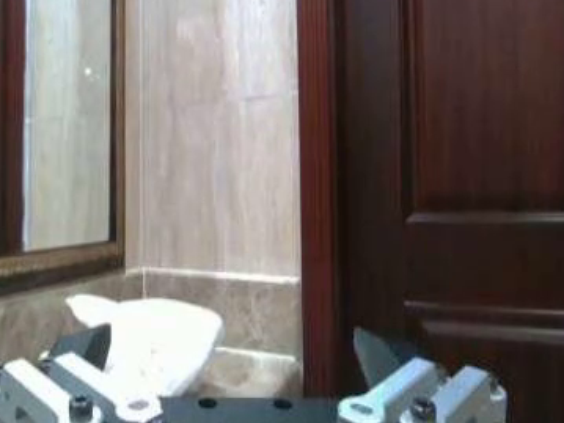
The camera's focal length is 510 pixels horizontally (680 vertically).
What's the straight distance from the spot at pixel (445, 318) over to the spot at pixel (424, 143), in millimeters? Roughly 273 mm.
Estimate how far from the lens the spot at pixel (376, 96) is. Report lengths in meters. Roughly 1.159 m.
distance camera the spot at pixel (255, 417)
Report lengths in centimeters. Roughly 14.0 cm.
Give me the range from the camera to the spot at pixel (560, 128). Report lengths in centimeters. Roughly 107.0 cm.
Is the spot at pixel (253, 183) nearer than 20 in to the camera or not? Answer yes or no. No.
